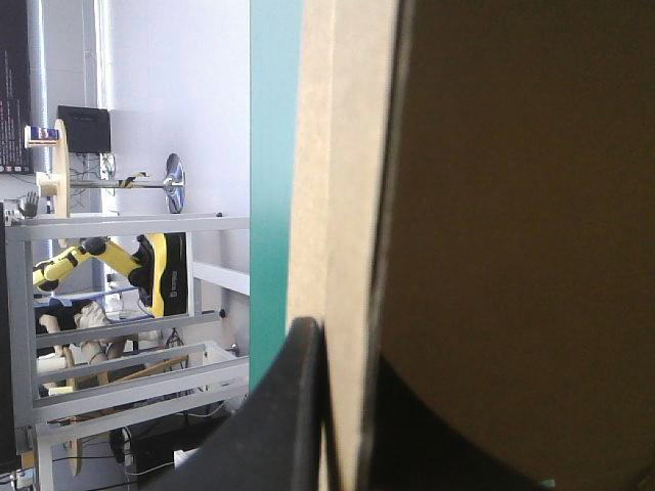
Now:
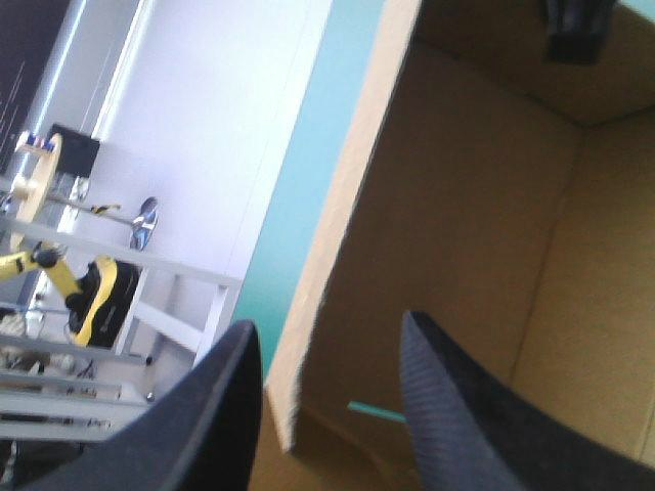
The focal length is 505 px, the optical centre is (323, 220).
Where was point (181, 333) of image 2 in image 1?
[241, 283]
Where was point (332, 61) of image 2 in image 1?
out of view
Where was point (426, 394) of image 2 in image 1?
on the gripper
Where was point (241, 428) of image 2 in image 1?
on the gripper
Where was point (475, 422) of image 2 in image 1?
on the gripper
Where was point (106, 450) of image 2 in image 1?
on the gripper
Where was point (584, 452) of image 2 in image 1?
on the gripper
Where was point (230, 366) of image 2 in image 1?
on the gripper
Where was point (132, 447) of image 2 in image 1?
on the gripper
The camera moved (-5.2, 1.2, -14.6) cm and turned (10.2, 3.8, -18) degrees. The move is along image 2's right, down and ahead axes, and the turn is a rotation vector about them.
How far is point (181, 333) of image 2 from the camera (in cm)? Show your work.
In image 1: (241, 283)
Lens distortion: small
Corrected for the turn = (241, 283) rotated by (-10.2, -3.8, 18) degrees = (172, 342)
Shift in x = 172 − 181 = -9 px, too small to triangulate
Depth ≈ 332.9 cm
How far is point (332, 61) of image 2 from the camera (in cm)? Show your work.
In image 1: out of view, so can't triangulate
Depth ≈ 76.4 cm
